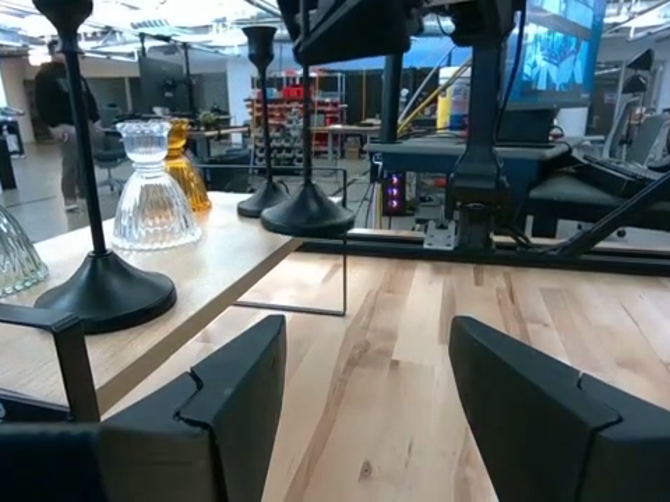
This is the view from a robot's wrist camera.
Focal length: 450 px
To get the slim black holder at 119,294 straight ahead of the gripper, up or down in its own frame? down
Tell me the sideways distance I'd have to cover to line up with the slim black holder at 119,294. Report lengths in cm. left 12.4
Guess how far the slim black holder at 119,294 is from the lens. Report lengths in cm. 24.3
